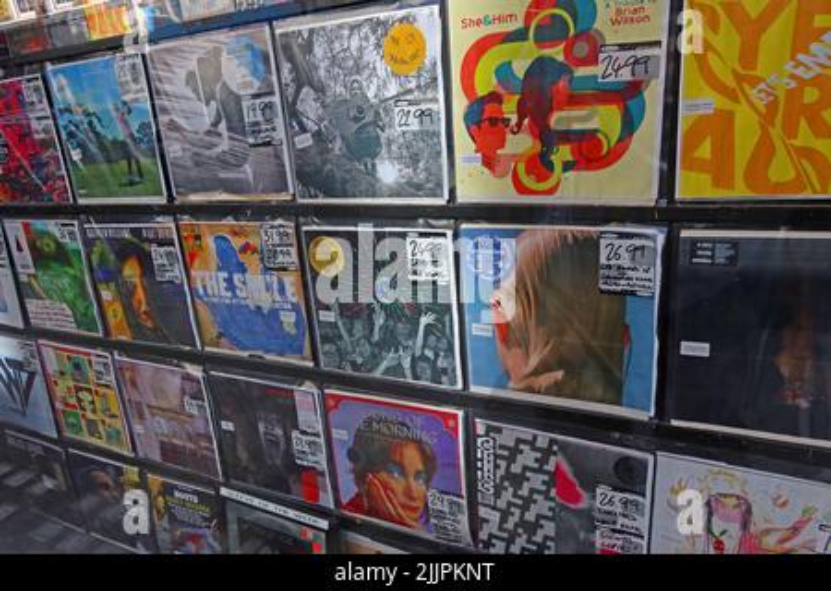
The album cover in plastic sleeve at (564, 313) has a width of 1 foot.
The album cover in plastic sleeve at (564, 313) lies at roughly 4 feet from the camera.
